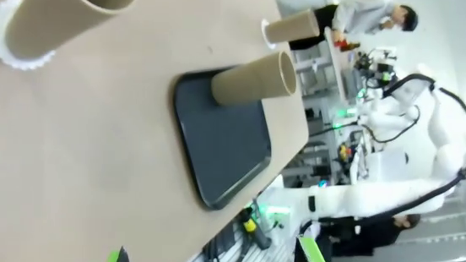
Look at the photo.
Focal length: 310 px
Of the black tray and the white coaster at (3, 12), the camera is closer to the white coaster.
The longest visible dimension of the cup at (264, 78) is 17 centimeters.
The vector from the black tray at (226, 143) to the cup at (264, 78) has a length of 17 centimeters.
The physical width of the cup at (264, 78) comes out to 7 centimeters.
